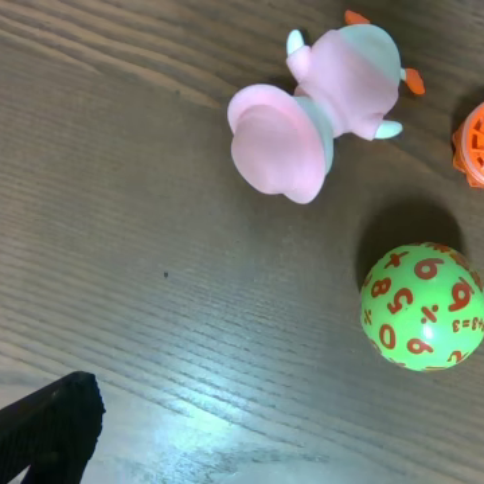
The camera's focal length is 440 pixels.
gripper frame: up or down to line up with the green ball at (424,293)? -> down
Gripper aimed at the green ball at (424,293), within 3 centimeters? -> no
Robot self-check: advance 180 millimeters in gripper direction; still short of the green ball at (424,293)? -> no
